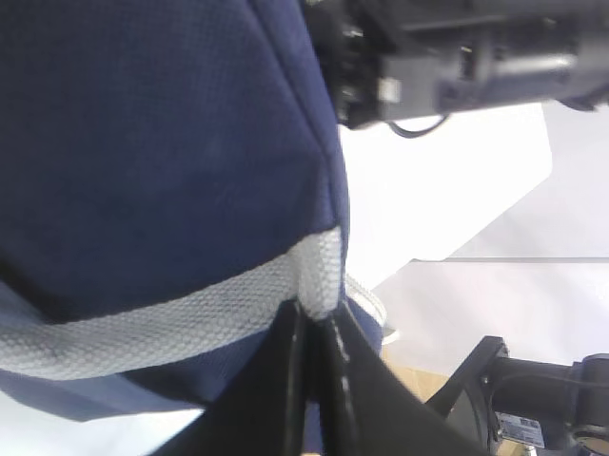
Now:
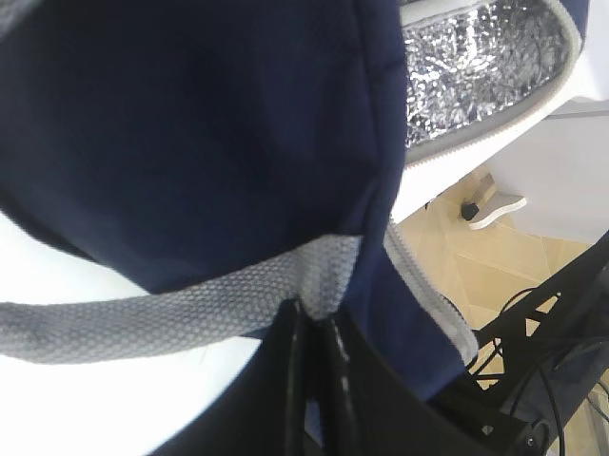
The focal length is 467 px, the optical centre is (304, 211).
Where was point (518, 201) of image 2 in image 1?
[391, 334]
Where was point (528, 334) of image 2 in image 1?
out of view
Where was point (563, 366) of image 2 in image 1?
out of view
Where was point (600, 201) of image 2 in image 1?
[460, 337]
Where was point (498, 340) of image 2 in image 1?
out of view
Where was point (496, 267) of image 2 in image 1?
hidden
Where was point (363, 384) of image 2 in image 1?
on the gripper
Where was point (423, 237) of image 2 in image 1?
hidden
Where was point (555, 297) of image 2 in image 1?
hidden
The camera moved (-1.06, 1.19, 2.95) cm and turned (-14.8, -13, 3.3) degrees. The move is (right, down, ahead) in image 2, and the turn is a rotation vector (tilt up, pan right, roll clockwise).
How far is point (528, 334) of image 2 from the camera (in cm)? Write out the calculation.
In image 1: out of view, so can't triangulate
Depth by eye ≈ 55.6 cm
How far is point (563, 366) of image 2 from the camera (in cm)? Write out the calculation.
In image 1: out of view, so can't triangulate
Depth by eye ≈ 55.2 cm
